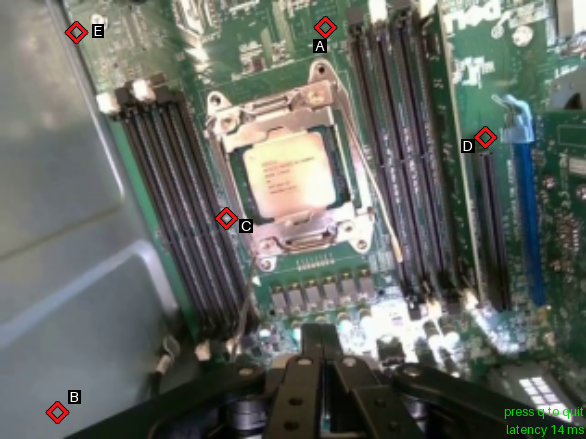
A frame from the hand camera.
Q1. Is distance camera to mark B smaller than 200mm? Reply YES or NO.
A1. YES

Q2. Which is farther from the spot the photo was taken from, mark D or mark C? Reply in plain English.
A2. The farther one is mark C.

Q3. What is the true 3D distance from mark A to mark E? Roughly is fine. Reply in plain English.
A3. 129mm

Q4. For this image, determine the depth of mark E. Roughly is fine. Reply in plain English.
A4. Its depth is about 185mm.

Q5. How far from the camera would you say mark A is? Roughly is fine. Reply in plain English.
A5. Close to 172mm.

